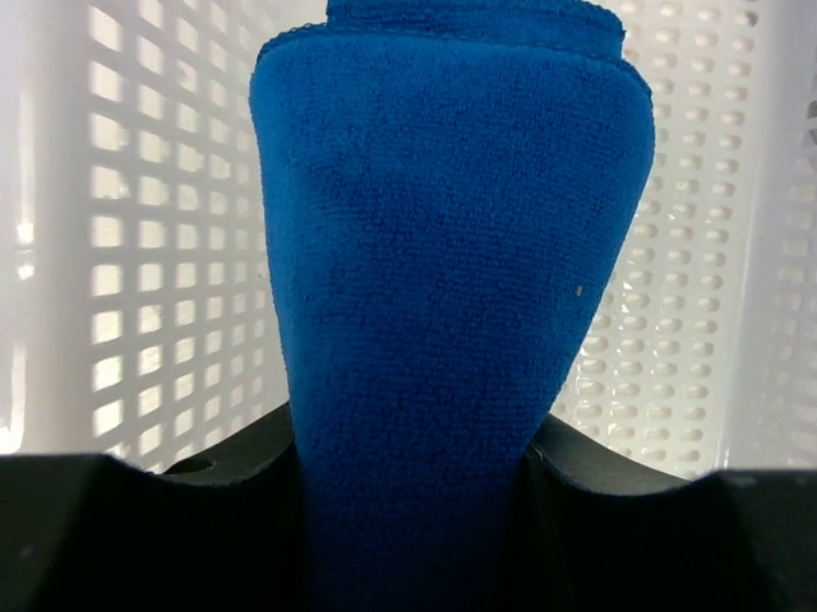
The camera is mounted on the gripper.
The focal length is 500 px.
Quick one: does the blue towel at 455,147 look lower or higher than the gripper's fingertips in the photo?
higher
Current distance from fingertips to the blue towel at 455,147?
87 mm
